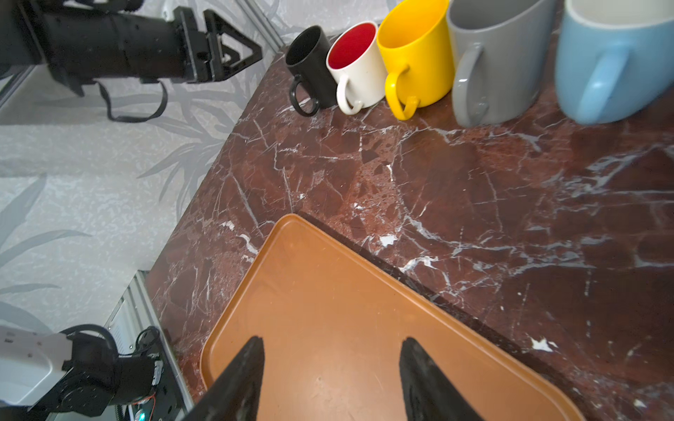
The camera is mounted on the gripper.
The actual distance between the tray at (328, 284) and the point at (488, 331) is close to 17 cm.
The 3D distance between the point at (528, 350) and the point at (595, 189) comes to 14 cm.
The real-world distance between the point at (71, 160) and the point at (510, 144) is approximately 79 cm.
